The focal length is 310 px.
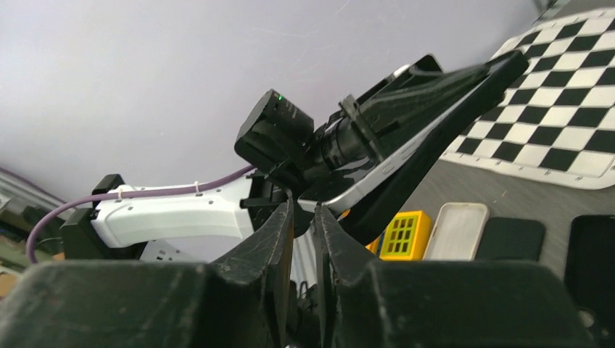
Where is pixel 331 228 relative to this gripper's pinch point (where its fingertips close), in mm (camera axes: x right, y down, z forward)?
(11, 1, -42)

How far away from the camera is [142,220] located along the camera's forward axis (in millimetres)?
349

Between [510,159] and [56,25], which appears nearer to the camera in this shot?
[510,159]

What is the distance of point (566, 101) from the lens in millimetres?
472

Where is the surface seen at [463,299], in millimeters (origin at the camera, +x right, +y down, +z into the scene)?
(16, 13, 32)

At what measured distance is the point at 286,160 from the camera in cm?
30.0

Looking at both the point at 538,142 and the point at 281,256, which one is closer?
the point at 281,256

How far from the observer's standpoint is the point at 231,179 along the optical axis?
1.190ft

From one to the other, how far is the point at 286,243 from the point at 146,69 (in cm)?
62.1

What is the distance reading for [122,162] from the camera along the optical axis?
0.677 meters

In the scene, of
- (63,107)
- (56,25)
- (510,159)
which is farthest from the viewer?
(63,107)

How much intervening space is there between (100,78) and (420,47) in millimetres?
647

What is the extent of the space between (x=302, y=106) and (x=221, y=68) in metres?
0.183

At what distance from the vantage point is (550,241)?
0.381 meters

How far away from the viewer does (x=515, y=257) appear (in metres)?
0.395

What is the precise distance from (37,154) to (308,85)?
0.578 meters

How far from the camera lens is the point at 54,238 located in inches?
20.75

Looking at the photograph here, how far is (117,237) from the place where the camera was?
0.360m

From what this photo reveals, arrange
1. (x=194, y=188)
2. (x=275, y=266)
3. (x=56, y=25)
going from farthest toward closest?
(x=56, y=25)
(x=194, y=188)
(x=275, y=266)

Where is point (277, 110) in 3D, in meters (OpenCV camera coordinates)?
(-0.028, -0.057, 0.279)

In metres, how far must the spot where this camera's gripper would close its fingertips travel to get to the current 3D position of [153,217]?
0.263

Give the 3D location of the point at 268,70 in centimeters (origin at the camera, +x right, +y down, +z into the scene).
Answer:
(-8.3, -21.3, 63.9)

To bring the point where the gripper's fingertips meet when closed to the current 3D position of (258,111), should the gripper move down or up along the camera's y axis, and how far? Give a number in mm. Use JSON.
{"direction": "up", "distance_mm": 74}

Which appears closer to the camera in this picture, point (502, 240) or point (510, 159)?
point (502, 240)

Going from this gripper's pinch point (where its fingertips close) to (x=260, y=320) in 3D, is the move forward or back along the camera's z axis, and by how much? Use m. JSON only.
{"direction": "back", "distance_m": 0.091}

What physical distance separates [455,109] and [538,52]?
54.8 centimetres

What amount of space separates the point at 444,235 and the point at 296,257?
0.382 metres
